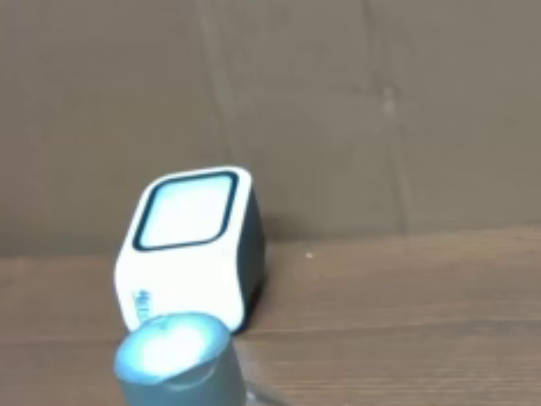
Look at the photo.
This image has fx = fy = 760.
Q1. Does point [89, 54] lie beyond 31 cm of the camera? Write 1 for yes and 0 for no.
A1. 1

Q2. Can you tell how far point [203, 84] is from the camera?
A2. 67.5 cm

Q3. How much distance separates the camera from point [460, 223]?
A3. 63.4 cm

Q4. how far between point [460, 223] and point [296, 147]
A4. 15.7 cm

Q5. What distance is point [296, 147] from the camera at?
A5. 66.4 cm

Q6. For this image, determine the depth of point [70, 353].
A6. 58.4 cm

